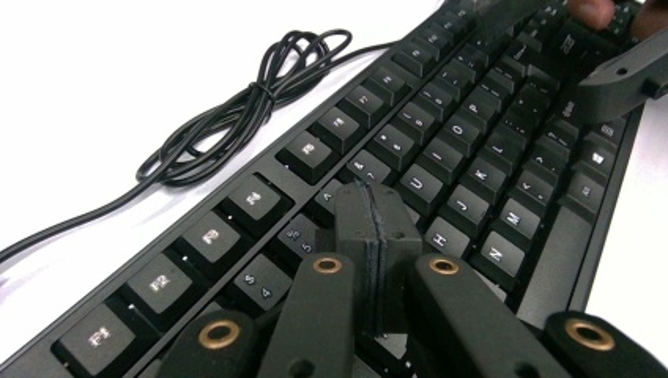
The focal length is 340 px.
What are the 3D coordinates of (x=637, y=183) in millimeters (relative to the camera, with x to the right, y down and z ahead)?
(157, -3, 175)

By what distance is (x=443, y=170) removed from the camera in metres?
0.14

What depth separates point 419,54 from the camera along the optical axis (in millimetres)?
174

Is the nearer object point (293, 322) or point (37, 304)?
point (293, 322)

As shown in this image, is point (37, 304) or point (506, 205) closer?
point (37, 304)

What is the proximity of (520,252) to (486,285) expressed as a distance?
74 mm

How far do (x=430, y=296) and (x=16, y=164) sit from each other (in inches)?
6.38

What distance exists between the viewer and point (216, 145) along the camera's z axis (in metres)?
0.14

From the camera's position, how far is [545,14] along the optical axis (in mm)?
221

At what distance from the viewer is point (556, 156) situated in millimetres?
154

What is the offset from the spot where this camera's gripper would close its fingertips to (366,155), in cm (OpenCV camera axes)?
(0.3, -2.1, 2.1)

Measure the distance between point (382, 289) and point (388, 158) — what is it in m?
0.07

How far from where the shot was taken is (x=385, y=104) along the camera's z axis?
152 millimetres

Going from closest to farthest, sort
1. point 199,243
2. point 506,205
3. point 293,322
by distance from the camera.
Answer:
point 293,322 < point 199,243 < point 506,205

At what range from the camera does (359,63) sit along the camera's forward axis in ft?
0.64

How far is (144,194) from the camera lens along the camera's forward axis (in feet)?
0.44

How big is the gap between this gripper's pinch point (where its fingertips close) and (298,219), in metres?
0.02

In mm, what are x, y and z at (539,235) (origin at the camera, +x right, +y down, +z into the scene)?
(82, 19, 136)

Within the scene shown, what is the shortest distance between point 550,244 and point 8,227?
198mm

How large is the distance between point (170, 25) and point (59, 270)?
0.14 m

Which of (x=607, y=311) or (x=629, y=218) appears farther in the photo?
(x=629, y=218)

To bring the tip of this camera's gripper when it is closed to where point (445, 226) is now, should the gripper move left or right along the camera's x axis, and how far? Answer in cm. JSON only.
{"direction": "right", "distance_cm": 3.1}

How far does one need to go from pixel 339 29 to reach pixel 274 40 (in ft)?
0.12

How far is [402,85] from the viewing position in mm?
160

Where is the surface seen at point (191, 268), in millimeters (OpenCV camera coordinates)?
(-44, 25, 106)

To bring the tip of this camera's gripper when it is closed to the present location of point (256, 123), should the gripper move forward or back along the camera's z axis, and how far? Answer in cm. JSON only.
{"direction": "forward", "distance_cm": 3.8}

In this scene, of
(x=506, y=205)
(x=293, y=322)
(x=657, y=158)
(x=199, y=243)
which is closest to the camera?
(x=293, y=322)
